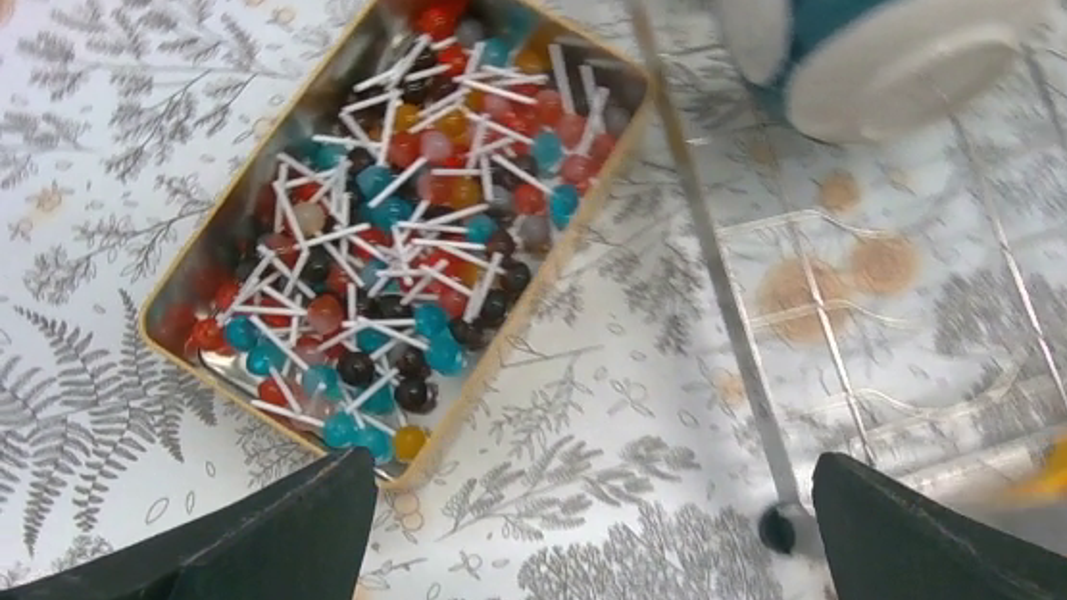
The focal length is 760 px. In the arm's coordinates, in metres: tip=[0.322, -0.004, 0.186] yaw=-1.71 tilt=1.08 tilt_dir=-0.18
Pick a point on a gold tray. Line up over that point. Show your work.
Gold tray: pixel (181, 300)
Going straight down, the gripper lands at: (564, 498)
Gap right in the image ≈ -0.149 m
Gap up in the image ≈ 0.072 m
Image right, in the arm's axes = (cos(yaw), sin(yaw)) = (cos(-1.71), sin(-1.71)) = (-0.139, -0.990)
Image up, in the arm's axes = (-sin(yaw), cos(yaw)) = (0.990, -0.139)
Move = gap right × image right + gap up × image up = -0.149 × (-0.139, -0.990) + 0.072 × (0.990, -0.139) = (0.092, 0.138) m
Goal = tip + move = (0.322, -0.004) + (0.092, 0.138) = (0.414, 0.134) m
Length of the move = √(0.092² + 0.138²) = 0.166 m
Lined up already (within 0.02 m)? 0.166 ≥ 0.02, so no
